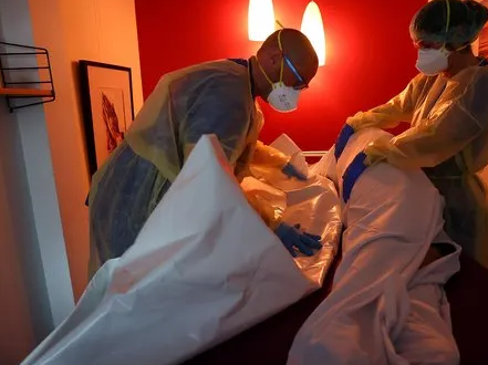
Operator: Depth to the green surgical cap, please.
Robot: 1.49 m.
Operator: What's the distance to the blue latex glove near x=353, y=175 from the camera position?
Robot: 1.46 m.
